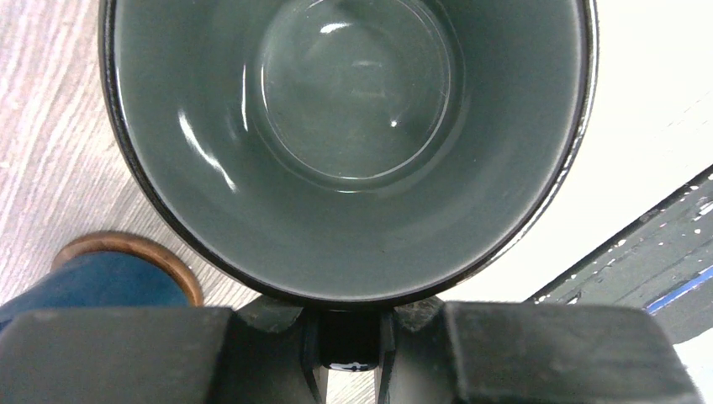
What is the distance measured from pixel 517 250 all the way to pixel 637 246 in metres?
0.071

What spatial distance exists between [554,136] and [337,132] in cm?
9.2

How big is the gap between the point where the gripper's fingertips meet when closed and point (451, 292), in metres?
0.109

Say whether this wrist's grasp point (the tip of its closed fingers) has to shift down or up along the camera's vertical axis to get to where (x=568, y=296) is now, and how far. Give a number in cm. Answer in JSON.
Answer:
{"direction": "down", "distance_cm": 4.2}

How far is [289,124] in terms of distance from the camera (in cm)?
15.4

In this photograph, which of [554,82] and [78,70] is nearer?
[554,82]

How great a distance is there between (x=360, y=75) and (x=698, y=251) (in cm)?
22.6

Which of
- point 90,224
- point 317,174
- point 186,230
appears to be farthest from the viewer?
point 90,224

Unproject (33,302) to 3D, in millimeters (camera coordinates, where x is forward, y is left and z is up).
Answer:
(164, 147, -45)

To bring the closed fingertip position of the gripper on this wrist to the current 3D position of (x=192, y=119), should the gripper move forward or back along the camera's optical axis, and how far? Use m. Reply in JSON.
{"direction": "back", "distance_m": 0.047}

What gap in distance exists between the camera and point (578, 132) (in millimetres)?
80

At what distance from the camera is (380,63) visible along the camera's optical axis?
0.497 ft

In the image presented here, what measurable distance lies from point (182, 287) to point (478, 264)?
0.193 meters

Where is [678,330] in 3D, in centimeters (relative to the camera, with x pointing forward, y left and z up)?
(24.0, -21.5, -8.4)

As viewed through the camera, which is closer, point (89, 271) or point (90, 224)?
point (89, 271)

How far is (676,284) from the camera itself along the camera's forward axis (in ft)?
0.737

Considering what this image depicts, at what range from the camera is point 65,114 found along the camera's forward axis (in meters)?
0.178

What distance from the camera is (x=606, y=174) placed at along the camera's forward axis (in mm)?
193

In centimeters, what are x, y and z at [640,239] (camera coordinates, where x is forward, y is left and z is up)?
(21.1, -16.7, -2.0)

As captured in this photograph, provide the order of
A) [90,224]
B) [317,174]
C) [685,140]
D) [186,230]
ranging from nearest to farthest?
[186,230] → [317,174] → [685,140] → [90,224]

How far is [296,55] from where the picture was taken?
0.488ft

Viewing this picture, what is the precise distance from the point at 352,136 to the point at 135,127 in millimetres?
91

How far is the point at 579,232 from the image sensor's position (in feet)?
0.689

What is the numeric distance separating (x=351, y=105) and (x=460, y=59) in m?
0.047

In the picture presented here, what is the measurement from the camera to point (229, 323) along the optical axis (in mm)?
33

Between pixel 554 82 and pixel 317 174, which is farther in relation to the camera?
pixel 317 174

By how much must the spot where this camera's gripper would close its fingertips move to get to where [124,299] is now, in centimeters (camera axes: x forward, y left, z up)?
(3.0, 11.3, -2.9)
